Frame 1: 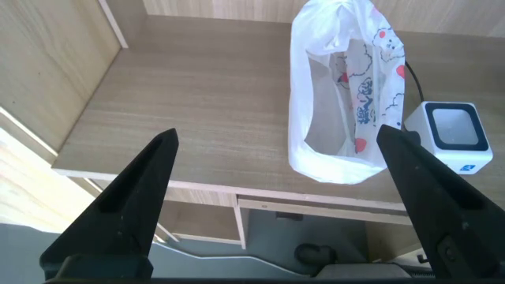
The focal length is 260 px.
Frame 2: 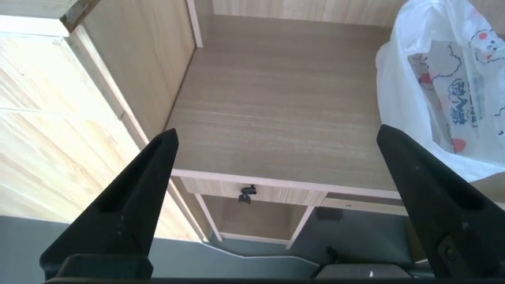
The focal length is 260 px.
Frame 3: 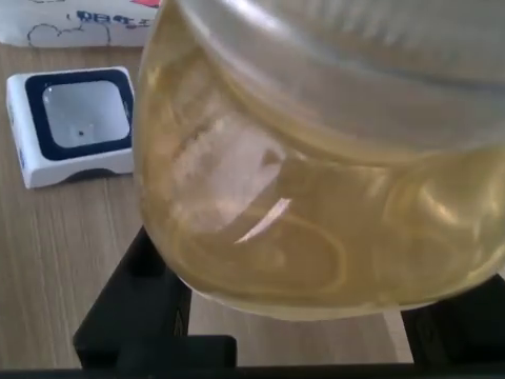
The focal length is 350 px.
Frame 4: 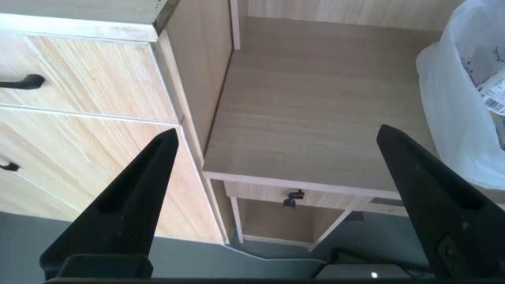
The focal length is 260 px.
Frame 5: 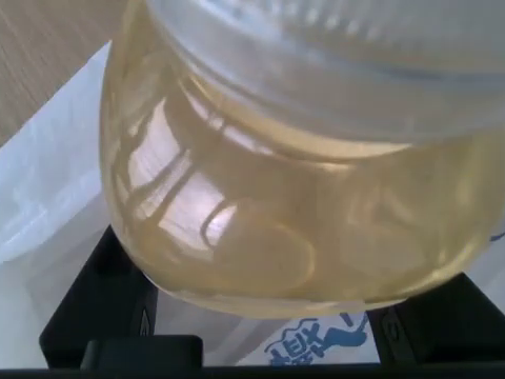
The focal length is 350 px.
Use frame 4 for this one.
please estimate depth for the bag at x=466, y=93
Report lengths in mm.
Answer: 393
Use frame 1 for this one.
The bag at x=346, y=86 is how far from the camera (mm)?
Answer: 523
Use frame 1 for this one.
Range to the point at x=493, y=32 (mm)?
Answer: 642
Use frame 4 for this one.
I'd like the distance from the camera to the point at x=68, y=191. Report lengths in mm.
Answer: 690
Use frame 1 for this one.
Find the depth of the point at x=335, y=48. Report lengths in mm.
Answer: 549
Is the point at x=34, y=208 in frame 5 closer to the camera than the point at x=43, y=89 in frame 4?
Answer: yes
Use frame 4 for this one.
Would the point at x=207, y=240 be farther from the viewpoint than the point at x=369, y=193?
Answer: yes
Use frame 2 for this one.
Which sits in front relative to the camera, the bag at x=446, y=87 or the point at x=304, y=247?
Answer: bag at x=446, y=87
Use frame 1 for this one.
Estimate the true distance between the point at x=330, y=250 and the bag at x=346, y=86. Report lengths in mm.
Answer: 746
